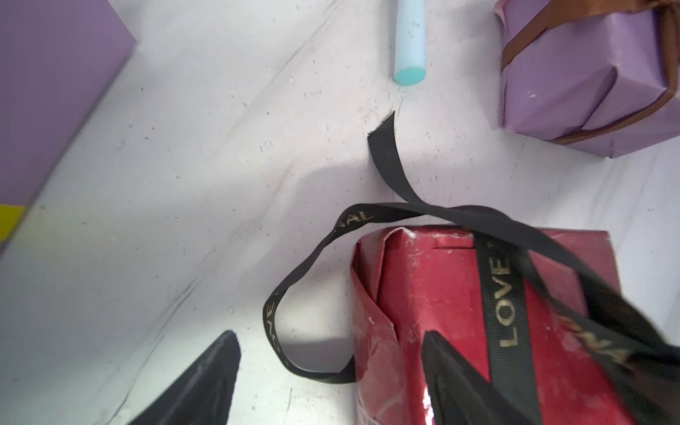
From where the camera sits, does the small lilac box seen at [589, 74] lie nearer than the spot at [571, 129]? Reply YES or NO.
YES

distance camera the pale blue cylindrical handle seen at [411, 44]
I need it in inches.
Somewhere near 7.5 inches.

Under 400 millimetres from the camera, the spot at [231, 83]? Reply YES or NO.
YES

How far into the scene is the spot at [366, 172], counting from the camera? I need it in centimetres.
19.3 centimetres or so.

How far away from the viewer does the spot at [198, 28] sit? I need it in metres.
Around 0.181 metres.

